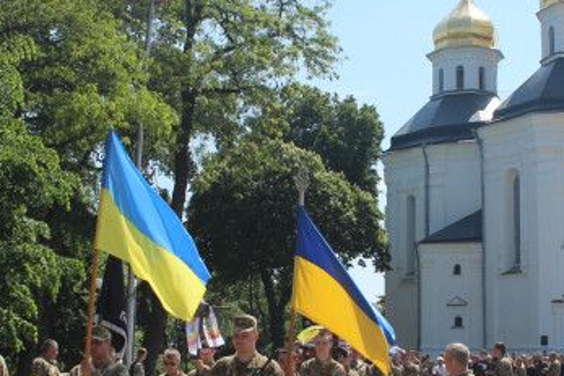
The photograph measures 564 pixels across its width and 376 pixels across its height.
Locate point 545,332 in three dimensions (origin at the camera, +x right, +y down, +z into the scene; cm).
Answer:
(1191, 654, 4853)

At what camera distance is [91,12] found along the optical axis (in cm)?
2674

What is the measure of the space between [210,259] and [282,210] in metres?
4.48

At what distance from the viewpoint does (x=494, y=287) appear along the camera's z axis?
5256cm

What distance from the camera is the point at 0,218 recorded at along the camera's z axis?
19618mm

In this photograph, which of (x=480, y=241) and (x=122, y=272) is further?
(x=480, y=241)

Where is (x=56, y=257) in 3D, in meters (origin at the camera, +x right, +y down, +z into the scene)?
(-4.34, 1.35, 21.24)

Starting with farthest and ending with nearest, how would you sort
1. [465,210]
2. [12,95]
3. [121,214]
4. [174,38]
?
[465,210] → [174,38] → [12,95] → [121,214]

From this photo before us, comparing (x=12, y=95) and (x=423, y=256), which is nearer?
(x=12, y=95)

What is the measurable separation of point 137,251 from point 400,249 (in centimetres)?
5328

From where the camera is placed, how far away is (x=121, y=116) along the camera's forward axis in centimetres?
2546

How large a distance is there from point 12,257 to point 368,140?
43534 millimetres

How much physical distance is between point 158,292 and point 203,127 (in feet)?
78.2

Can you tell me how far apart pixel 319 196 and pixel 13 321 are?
111 ft

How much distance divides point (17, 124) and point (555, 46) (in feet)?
135

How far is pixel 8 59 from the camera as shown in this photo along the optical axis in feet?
69.5

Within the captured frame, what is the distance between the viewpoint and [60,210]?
2848cm

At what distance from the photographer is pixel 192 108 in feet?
107

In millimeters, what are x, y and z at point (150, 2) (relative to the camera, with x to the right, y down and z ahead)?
(-3388, -4788, 28451)

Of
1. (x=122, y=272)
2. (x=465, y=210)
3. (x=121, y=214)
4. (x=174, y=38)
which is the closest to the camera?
(x=121, y=214)

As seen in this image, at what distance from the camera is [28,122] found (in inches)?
1050

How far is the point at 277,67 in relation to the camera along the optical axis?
34.2 m

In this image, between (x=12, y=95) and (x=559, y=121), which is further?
(x=559, y=121)
